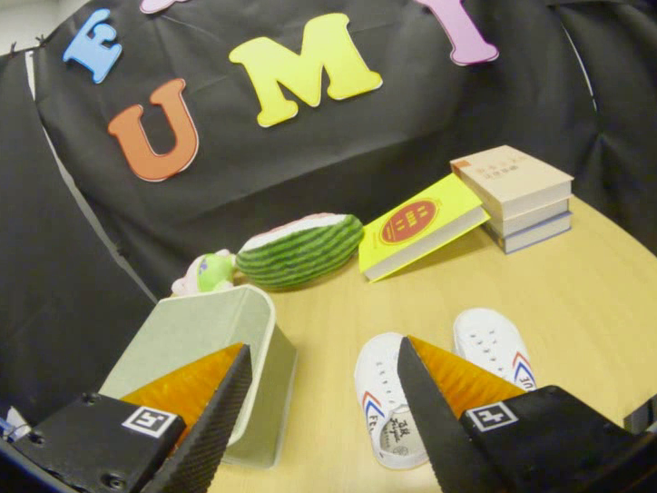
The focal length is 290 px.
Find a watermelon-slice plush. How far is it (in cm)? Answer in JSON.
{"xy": [299, 248], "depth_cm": 59.1}
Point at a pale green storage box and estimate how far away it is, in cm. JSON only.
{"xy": [191, 334], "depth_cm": 48.8}
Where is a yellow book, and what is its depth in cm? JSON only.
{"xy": [417, 227], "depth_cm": 56.4}
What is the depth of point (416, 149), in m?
0.739
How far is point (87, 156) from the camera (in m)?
0.770
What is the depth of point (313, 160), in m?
0.772
